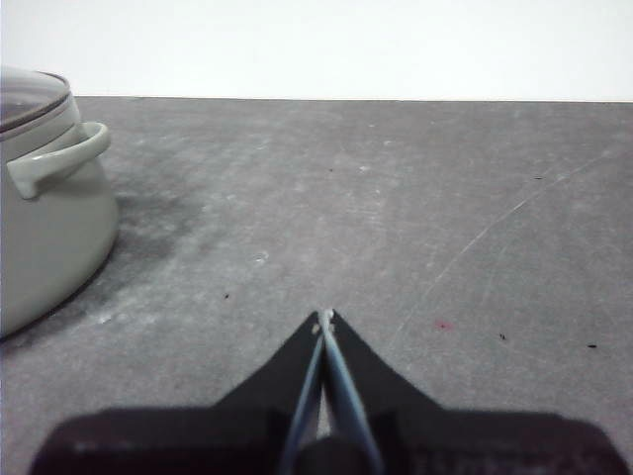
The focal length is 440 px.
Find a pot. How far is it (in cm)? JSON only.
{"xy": [44, 199], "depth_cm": 28.5}
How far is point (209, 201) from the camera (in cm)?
47.0
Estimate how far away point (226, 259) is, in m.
0.377
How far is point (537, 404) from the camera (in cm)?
24.4
